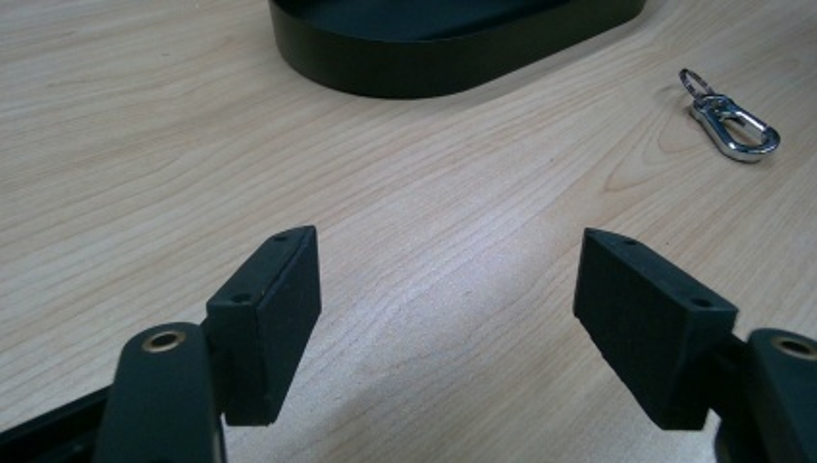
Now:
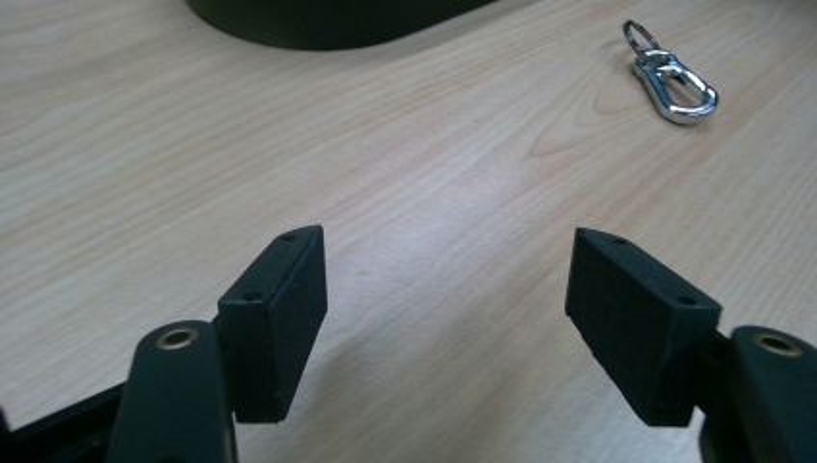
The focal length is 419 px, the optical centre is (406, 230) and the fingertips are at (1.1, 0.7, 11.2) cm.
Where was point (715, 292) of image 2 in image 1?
[799, 318]
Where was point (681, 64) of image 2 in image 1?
[737, 106]
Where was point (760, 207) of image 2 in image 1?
out of view
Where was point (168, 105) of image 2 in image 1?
[280, 147]
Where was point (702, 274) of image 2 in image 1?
[784, 300]
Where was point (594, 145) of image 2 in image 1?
[664, 180]
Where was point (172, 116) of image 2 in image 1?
[284, 157]
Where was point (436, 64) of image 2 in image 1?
[510, 110]
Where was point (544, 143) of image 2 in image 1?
[617, 179]
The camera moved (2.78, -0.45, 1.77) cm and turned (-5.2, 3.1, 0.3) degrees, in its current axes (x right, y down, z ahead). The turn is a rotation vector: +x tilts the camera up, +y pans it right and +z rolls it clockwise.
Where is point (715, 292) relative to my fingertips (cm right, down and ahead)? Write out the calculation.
Match in image 1: (799, 318)
Lens distortion: small
Corrected for the turn = (799, 318) rotated by (5.2, -3.1, -0.3) degrees = (754, 274)
Disparity in x = 754 - 715 = 39 px
Pixels from centre = 754 - 406 = 348 px
Depth = (focal length * move right - pixels from centre * move ahead) / disparity = (419 * 2.78 - 348 * 1.77) / 39 = (1164.82 - 615.96) / 39 = 548.86 / 39 = 14.1 cm
Right of the camera: about 10.5 cm
Down from the camera: about 2.1 cm
Offset = (right, down, depth) - fingertips = (10.5, 2.1, 14.1) - (1.1, 0.7, 11.2) = (9.4, 1.4, 2.9) cm
Would the fingertips close on that exact spot? no
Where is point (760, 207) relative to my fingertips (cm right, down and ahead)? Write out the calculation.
Match in image 1: out of view, so can't triangulate
Depth: about 15.7 cm
Right of the camera = (x - centre x) * depth / focal length = (760 - 406) * 15.7 / 419 = 13.3 cm
Down from the camera = (y - centre y) * depth / focal length = (207 - 230) * 15.7 / 419 = -0.9 cm
Offset = (right, down, depth) - fingertips = (13.3, -0.9, 15.7) - (1.1, 0.7, 11.2) = (12.2, -1.6, 4.5) cm
Would the fingertips close on that exact spot? no
